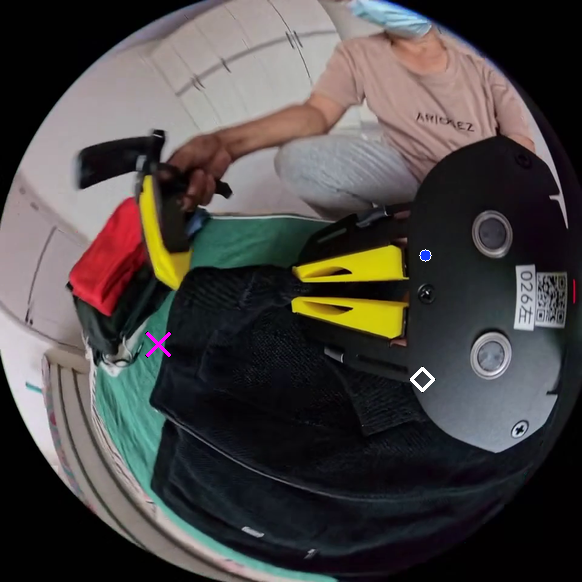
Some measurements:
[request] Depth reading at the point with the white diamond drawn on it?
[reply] 4.4 cm
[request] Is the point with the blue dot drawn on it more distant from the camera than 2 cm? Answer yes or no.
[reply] yes
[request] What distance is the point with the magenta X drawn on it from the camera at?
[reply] 39.5 cm
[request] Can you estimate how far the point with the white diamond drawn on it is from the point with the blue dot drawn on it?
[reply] 4.2 cm
